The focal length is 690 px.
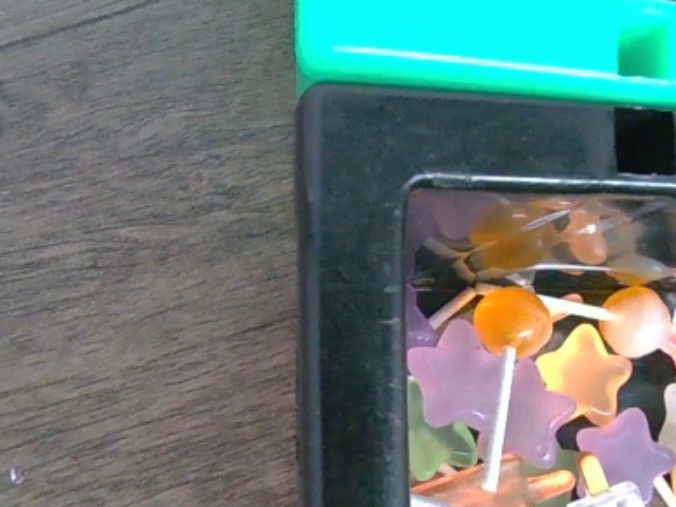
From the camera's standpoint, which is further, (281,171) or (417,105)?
(281,171)

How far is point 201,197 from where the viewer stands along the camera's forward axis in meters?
0.140

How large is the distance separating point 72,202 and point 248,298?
0.039m

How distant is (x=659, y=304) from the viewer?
0.141m

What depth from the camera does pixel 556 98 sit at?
69mm

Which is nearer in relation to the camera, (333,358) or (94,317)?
(333,358)

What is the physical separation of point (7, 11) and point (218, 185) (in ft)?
0.172

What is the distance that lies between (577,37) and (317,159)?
0.097 ft

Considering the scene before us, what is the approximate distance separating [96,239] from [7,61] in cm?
3.8

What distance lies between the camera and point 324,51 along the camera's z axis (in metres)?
0.066

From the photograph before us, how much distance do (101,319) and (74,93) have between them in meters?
0.045

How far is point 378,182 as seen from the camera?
2.56 inches

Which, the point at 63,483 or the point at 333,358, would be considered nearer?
the point at 333,358

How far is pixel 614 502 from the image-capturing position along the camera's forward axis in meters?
0.131

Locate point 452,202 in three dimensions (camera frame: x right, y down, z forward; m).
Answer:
(0.012, -0.005, 0.073)

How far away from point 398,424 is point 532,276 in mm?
75

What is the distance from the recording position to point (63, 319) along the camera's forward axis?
131 millimetres

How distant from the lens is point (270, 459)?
13.4cm

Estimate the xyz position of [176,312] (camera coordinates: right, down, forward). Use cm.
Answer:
(-3.2, 1.2, 13.5)

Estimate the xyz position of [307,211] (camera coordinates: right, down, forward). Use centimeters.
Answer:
(-0.3, -0.4, 6.5)

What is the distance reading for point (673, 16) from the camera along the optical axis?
7.2cm
